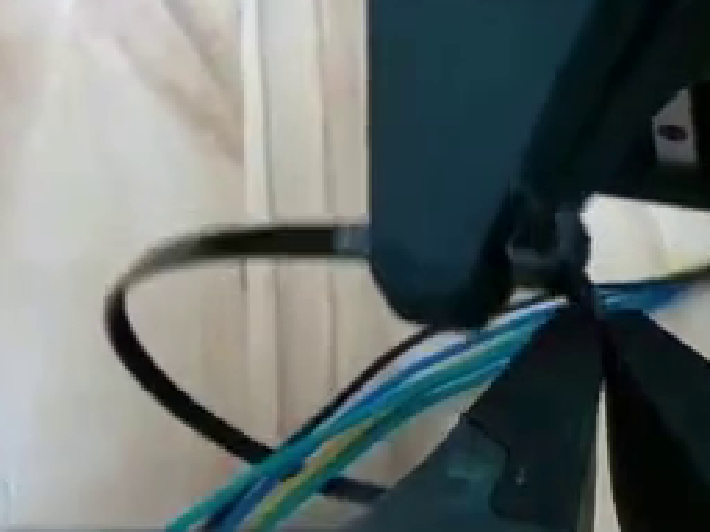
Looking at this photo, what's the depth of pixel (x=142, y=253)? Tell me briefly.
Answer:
The photo places pixel (x=142, y=253) at a depth of 21.9 cm.
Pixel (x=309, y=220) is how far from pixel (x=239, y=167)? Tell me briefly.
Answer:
The Euclidean distance from pixel (x=239, y=167) to pixel (x=309, y=220) measures 2.3 cm.
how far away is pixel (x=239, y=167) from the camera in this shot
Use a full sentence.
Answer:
The estimated depth of pixel (x=239, y=167) from the camera is 24.5 cm.
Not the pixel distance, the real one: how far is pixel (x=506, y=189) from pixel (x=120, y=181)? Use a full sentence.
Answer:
Taking depth into account, pixel (x=506, y=189) and pixel (x=120, y=181) are 15.0 cm apart.
